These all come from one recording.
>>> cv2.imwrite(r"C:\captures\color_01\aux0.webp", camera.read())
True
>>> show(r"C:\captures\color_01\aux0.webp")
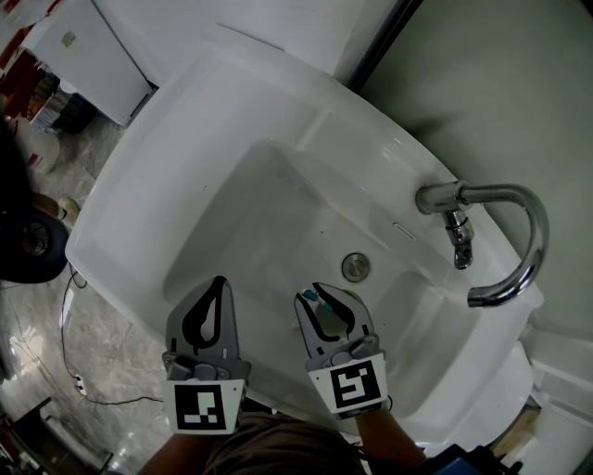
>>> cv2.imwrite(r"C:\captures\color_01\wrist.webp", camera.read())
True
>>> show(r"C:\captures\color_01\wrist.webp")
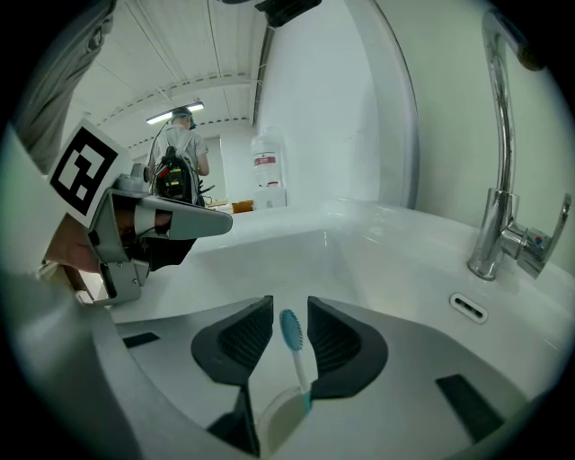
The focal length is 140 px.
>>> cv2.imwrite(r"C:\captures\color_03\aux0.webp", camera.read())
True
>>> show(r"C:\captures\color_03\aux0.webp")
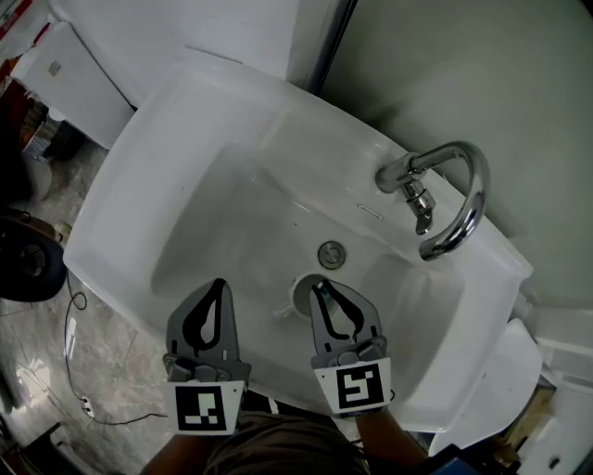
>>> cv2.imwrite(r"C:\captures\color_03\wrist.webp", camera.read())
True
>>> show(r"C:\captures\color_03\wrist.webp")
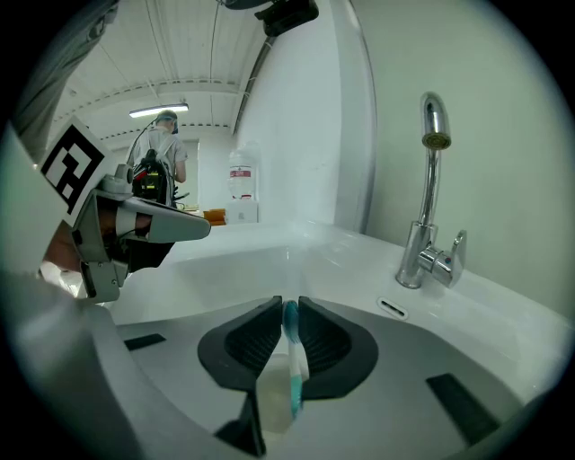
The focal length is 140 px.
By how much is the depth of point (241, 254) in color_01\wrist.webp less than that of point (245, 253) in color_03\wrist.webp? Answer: 7.4 cm
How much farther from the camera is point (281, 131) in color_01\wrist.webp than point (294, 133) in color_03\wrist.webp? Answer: 44.6 cm
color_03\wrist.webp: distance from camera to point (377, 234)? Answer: Around 41.8 cm
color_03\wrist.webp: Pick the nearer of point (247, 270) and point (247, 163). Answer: Point (247, 270)
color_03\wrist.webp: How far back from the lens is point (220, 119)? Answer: Around 283.7 cm
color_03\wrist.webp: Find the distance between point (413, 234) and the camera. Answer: Around 17.0 cm
